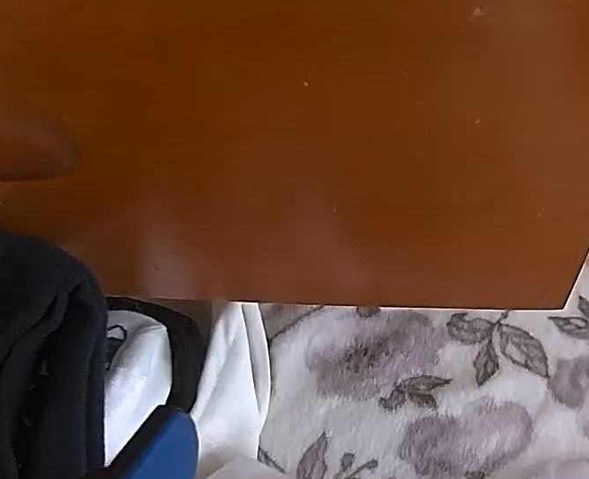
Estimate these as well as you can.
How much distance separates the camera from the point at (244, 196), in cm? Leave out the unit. 14.5
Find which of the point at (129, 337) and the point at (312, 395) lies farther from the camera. point at (312, 395)
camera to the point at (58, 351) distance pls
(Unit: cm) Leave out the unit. 15.7
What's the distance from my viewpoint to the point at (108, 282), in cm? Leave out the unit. 19.2
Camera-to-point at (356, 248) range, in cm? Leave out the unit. 15.4
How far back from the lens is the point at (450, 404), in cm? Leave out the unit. 27.3
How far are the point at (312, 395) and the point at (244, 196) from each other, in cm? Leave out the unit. 17.5
